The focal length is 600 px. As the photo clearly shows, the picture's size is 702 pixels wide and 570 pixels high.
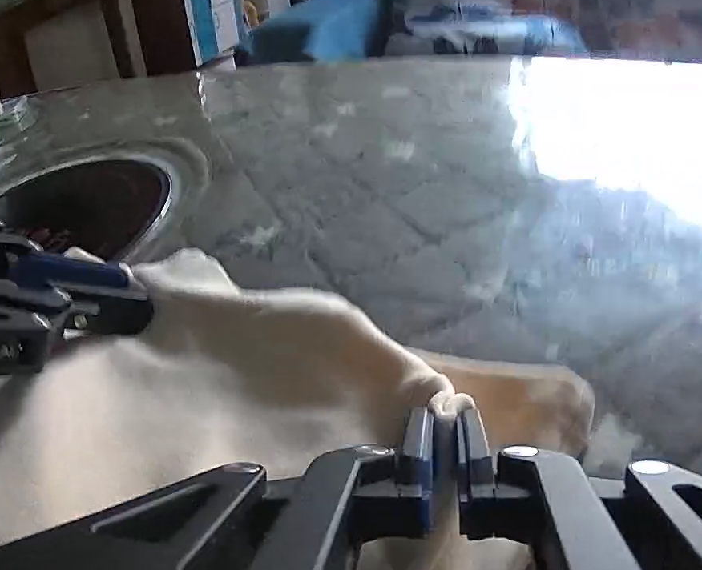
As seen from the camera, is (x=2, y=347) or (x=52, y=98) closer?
(x=2, y=347)

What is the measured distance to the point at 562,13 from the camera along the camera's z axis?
1.621 m

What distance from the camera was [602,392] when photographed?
0.646 ft

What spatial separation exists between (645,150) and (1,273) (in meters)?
0.372

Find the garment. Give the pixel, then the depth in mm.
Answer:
(217, 391), 190 mm

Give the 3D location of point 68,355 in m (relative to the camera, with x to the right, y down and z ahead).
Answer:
(-0.118, 0.028, 0.226)

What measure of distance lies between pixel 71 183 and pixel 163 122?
4.53 inches

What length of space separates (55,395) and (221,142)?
281 mm

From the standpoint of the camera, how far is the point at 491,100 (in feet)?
1.448

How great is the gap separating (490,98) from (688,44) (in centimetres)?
147.4

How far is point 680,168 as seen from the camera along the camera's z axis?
0.319 metres

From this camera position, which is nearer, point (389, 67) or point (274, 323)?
point (274, 323)

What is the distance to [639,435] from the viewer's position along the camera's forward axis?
17.8 centimetres

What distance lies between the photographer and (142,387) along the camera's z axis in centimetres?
20.1

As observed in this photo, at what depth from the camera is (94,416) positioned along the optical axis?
0.641 ft

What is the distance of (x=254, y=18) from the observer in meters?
3.904

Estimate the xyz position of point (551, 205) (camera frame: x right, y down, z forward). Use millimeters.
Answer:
(107, -43, 304)

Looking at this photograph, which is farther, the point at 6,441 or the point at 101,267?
the point at 101,267
